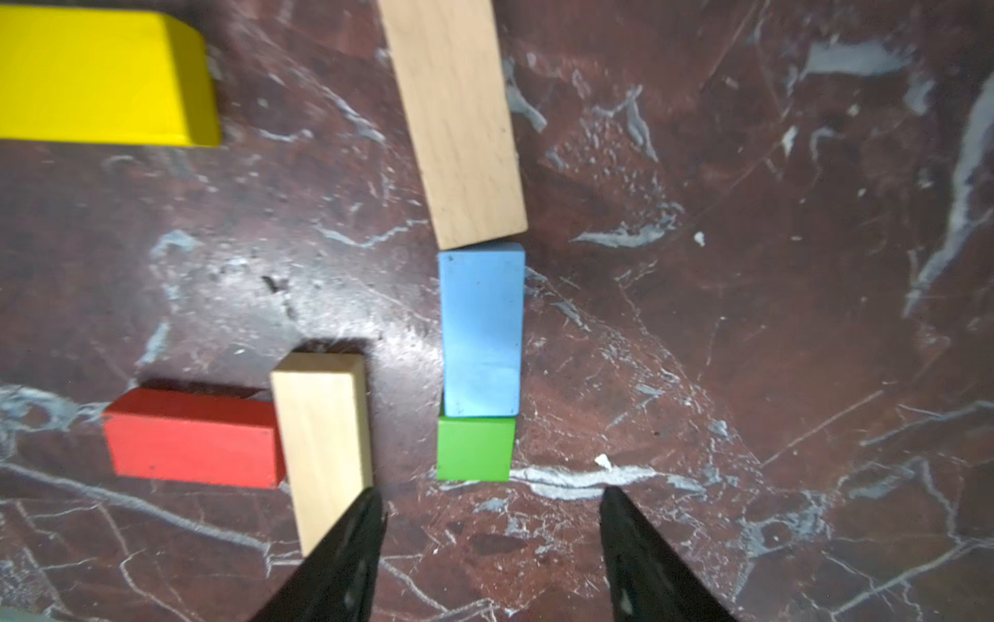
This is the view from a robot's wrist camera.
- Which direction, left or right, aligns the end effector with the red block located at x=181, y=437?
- I'm going with left.
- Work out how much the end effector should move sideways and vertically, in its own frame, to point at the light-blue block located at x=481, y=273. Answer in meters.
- The sideways and vertical offset from the gripper's axis to the light-blue block located at x=481, y=273 is 0.004 m left and 0.045 m up.
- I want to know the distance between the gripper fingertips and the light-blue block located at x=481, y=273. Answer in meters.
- About 0.064 m from the light-blue block located at x=481, y=273.
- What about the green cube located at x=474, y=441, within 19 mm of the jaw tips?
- No.
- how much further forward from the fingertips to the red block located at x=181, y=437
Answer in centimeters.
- 3.5 cm forward.
